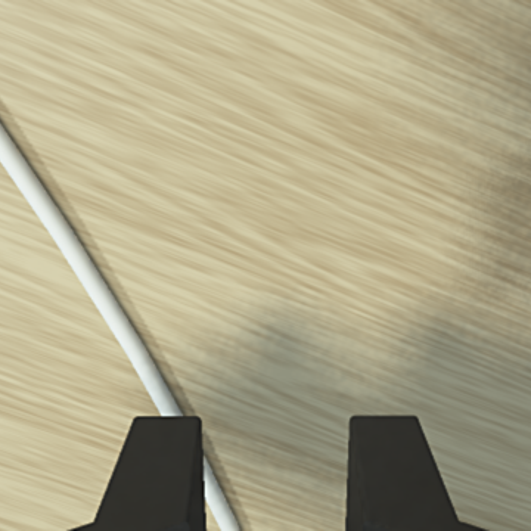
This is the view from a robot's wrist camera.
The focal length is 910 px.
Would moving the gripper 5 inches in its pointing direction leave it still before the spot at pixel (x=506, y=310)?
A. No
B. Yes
A

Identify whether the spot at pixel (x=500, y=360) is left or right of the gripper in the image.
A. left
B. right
B

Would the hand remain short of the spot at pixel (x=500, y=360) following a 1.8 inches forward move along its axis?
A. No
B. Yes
B

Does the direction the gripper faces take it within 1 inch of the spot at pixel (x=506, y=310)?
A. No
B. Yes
A

